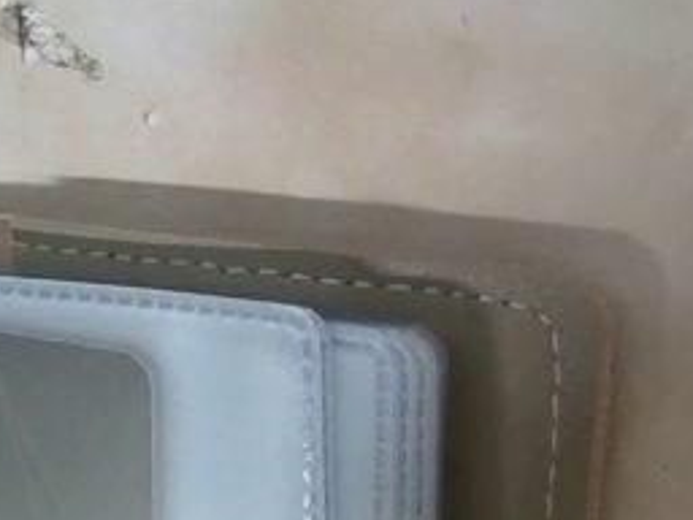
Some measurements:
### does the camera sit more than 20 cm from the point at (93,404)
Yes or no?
No

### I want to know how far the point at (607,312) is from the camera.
8.8 cm

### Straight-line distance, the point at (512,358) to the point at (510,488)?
1.2 cm

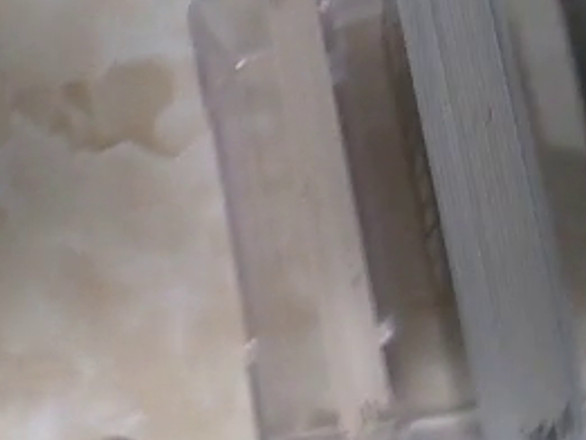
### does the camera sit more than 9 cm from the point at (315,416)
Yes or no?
Yes

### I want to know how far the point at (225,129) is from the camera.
24.0 cm

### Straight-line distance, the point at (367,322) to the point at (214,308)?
8.7 cm

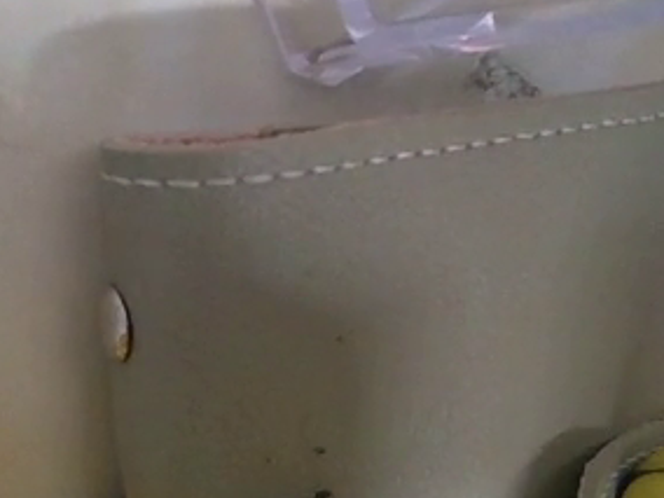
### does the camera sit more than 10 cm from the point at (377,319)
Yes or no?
No

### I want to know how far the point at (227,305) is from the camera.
7.7 cm

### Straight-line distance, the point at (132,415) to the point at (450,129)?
3.9 cm

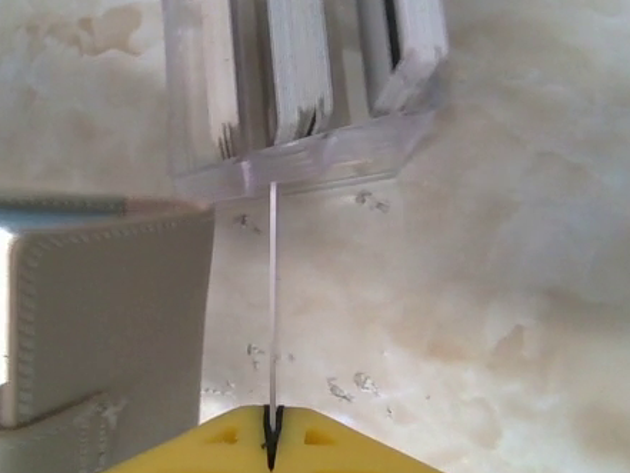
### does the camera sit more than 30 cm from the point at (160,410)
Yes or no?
No

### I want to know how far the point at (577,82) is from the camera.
21.2 cm

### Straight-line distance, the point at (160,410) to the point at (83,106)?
18.1 cm

